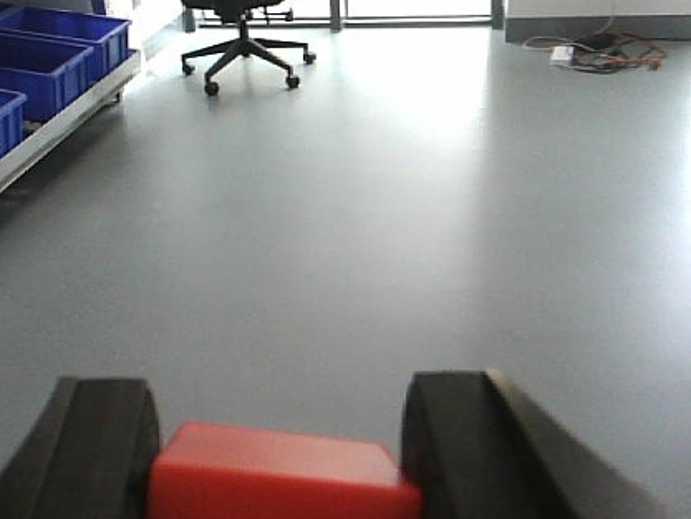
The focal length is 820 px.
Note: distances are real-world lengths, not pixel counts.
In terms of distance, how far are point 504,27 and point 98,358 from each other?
112.33 inches

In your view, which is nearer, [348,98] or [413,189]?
[413,189]

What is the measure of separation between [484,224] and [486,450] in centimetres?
230.4

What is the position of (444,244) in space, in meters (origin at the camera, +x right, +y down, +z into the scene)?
(0.270, -0.043, 2.275)

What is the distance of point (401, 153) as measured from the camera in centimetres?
284.9

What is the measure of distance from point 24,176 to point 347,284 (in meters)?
1.376

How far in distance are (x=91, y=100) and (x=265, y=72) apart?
1065 millimetres

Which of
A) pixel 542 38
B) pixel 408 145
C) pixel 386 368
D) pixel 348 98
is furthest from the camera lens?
pixel 542 38

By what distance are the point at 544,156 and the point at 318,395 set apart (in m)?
1.404

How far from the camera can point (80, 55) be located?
274.8 cm

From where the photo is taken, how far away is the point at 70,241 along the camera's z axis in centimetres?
236.8

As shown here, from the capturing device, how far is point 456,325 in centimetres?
194.1

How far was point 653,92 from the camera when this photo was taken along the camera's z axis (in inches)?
128.55

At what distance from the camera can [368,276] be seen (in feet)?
7.024

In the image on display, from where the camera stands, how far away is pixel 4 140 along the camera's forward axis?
231.2cm

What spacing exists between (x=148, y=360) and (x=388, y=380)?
54.2 centimetres

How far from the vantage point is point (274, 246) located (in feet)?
7.534

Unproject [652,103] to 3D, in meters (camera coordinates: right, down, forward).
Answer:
(1.138, -0.587, 3.158)

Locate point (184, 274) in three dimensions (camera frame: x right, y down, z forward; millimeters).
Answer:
(-430, 40, 2177)

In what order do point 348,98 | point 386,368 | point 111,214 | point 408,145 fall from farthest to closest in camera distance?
point 348,98
point 408,145
point 111,214
point 386,368

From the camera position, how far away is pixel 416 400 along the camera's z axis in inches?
4.75

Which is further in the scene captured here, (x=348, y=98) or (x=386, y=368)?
(x=348, y=98)

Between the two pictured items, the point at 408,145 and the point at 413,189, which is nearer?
the point at 413,189
